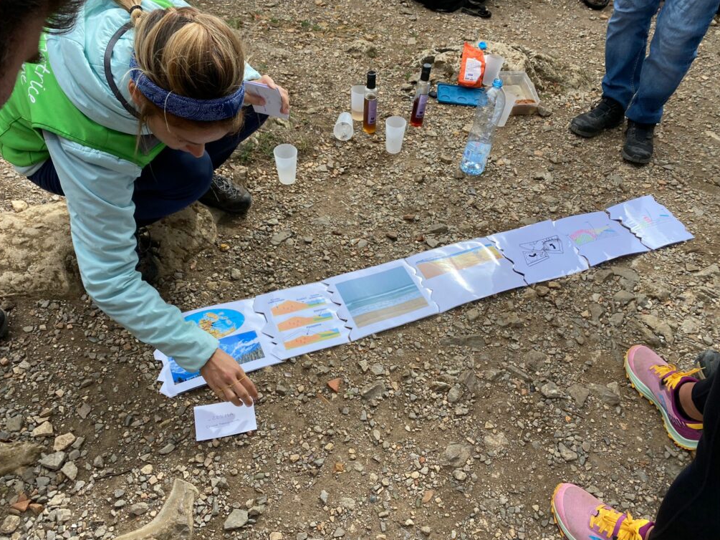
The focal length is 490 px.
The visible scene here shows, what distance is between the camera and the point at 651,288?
2510mm

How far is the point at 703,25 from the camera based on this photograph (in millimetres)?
2733

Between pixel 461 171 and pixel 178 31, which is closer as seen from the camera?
pixel 178 31

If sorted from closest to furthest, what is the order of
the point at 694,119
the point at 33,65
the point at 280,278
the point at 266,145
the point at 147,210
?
the point at 33,65
the point at 147,210
the point at 280,278
the point at 266,145
the point at 694,119

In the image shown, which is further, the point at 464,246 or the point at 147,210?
the point at 464,246

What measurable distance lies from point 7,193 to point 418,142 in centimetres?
243

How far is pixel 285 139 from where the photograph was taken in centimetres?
312

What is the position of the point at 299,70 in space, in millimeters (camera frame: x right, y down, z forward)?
(-464, -1536, 3745)

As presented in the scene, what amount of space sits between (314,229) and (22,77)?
1.46 m

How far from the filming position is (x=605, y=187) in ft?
10.0

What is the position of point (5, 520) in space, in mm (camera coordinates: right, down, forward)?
(-1201, 847, 1647)

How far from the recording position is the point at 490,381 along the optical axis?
2.12 metres

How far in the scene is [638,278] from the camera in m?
2.55

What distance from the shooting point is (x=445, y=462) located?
6.16 ft

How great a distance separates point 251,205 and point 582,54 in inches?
132

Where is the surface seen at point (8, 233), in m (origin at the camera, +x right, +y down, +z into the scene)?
(-1.56, -0.16, 2.16)

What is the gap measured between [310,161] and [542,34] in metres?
2.89

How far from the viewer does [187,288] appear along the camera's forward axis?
7.68 ft

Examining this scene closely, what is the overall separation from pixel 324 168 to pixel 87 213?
1.73 metres

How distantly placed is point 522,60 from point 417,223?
196cm

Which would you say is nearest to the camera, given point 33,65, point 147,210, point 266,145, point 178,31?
point 178,31

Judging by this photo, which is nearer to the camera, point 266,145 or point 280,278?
point 280,278

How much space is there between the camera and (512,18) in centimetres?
471
